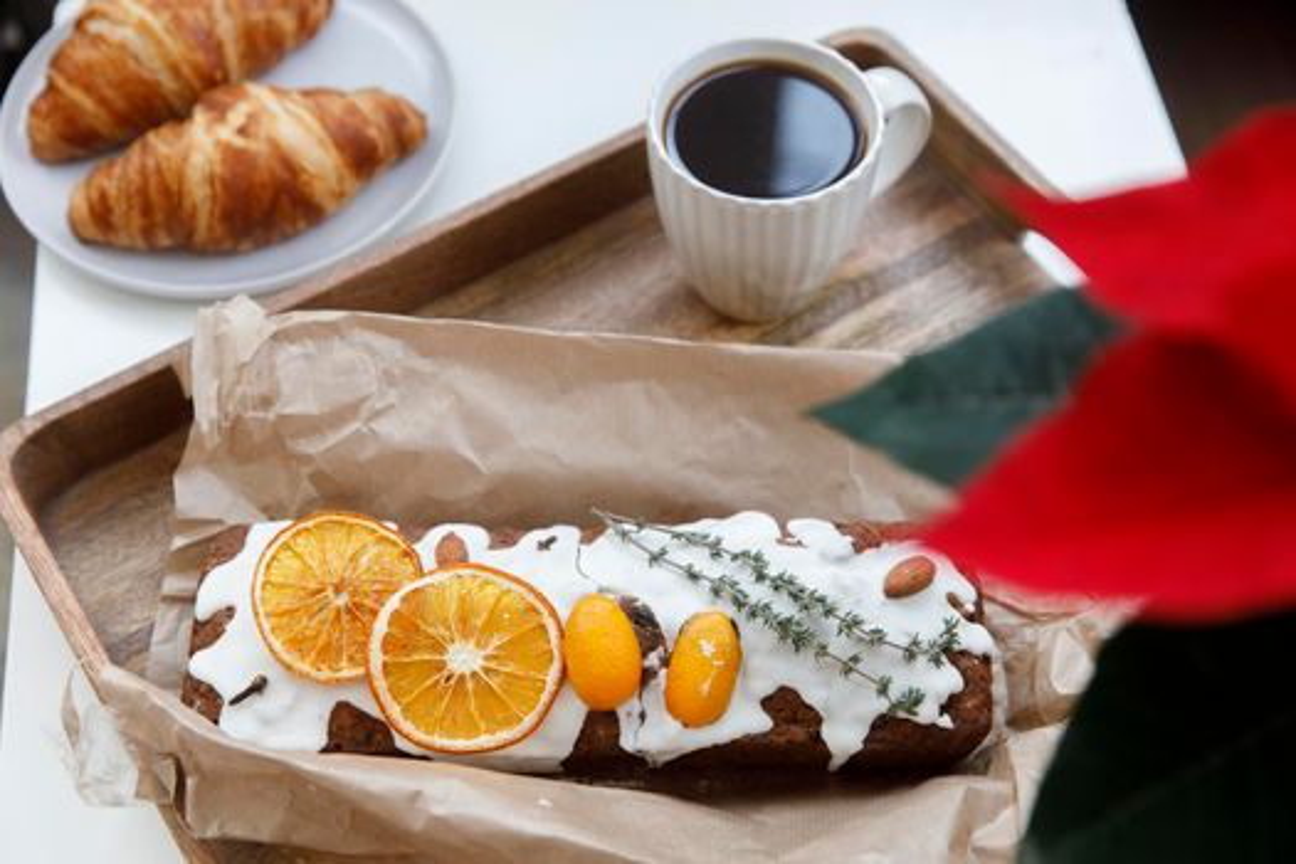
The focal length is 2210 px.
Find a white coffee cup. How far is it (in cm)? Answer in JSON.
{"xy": [781, 228], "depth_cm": 75.8}
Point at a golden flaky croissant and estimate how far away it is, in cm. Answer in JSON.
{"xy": [245, 169], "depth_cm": 83.0}
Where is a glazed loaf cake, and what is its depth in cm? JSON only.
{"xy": [606, 724], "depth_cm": 71.8}
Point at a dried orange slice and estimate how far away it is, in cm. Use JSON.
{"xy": [465, 660], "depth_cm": 71.1}
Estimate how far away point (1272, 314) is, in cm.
40.0
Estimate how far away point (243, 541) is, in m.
0.75
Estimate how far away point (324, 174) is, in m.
0.84
